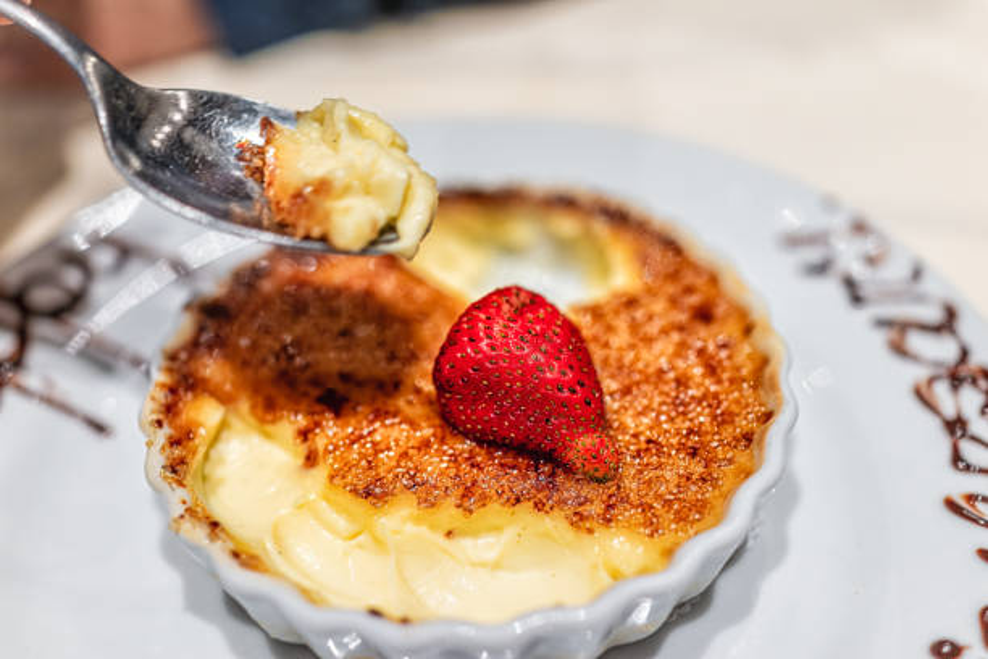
Taking depth into account, what's the distance between the dessert on plate at x=385, y=456 and the strawberry at x=525, y=381? Round it.
~3 cm

From end to end, how long is the cracked sugar crust at x=388, y=398? Round it.
~11 cm

Next: overall length of the dessert on plate at x=385, y=456. Round it.
~11 cm

Before the grasp: does the strawberry at x=525, y=381 fit within a 1 cm grip aperture?
no

